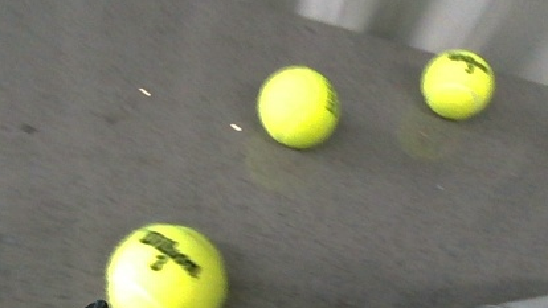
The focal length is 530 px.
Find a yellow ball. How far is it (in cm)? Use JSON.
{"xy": [166, 275], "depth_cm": 29.0}
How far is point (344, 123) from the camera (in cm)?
51.1
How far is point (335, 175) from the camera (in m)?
0.460
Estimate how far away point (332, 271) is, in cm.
39.2
